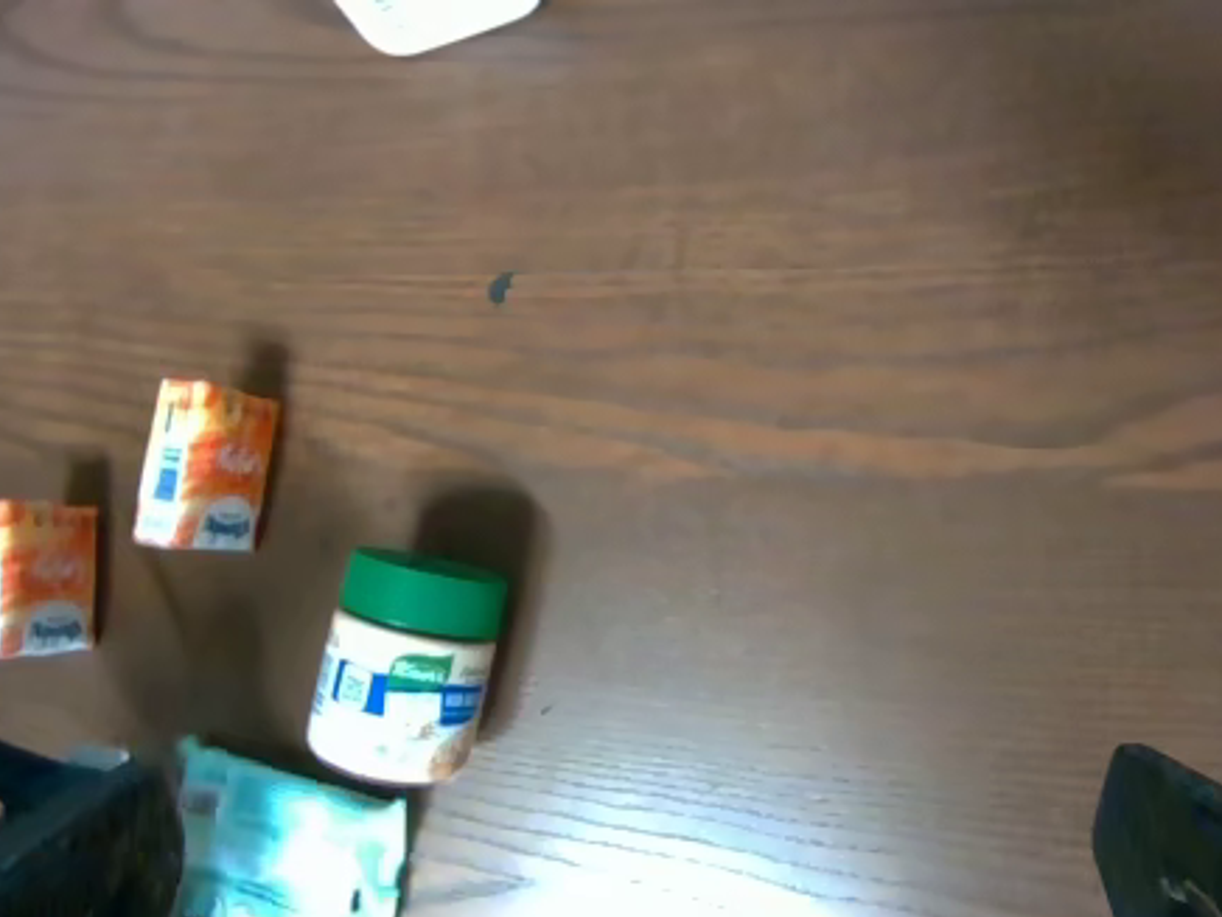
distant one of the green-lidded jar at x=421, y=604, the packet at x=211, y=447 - the packet
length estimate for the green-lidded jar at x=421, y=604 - 8.8 centimeters
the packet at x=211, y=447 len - 7.3 centimeters
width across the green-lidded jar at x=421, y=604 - 6.2 centimeters
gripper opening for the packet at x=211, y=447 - 5.1 centimeters
